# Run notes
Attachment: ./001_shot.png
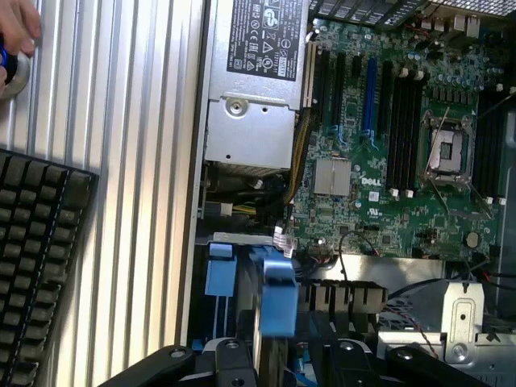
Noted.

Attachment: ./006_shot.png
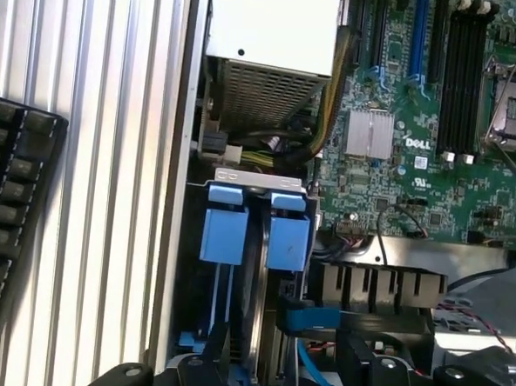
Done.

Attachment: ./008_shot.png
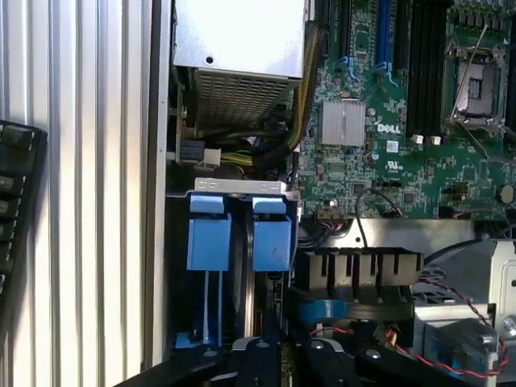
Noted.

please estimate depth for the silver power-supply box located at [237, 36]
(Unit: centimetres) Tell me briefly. 14.8 cm or so.
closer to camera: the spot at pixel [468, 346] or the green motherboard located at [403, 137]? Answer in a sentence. Pretty sure it's the spot at pixel [468, 346].
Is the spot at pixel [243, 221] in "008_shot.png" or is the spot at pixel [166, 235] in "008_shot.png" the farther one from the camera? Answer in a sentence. The spot at pixel [243, 221] in "008_shot.png" is the more distant one.
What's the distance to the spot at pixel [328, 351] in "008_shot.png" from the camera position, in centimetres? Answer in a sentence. It's roughly 10.0 cm from the lens.
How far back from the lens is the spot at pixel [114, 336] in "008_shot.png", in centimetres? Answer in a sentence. It's roughly 31.1 cm from the lens.
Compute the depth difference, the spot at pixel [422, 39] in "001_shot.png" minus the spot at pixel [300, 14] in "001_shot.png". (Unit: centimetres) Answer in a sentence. The spot at pixel [422, 39] in "001_shot.png" is 16.7 cm farther back.
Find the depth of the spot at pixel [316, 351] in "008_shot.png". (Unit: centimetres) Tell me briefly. About 10.0 cm from the camera.
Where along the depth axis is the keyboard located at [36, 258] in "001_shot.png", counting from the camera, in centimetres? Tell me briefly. 33.1 cm from the camera.
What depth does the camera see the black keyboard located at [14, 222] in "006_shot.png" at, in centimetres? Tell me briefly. 26.9 cm or so.
